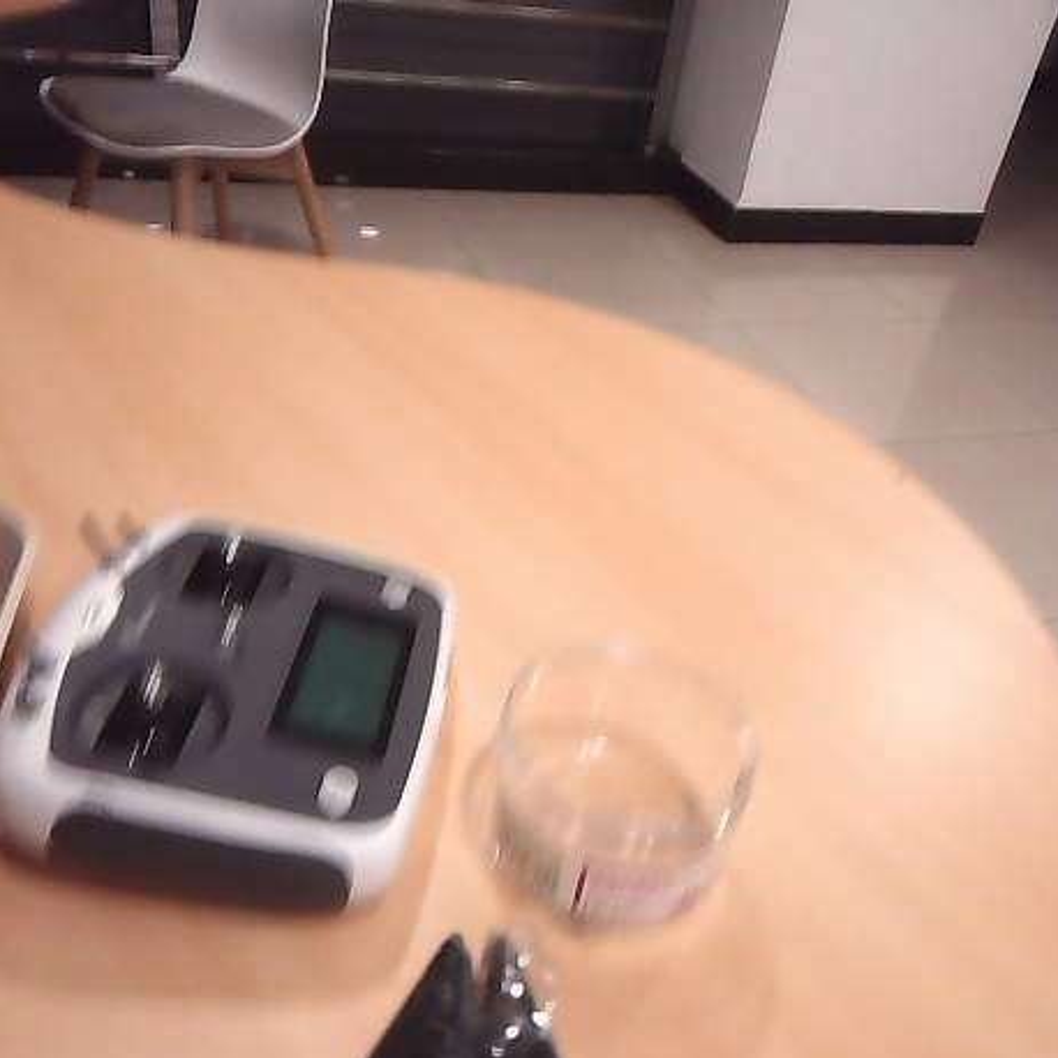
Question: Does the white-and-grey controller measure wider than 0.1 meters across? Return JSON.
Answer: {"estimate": true}

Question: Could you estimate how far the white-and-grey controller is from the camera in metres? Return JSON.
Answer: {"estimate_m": 0.387}

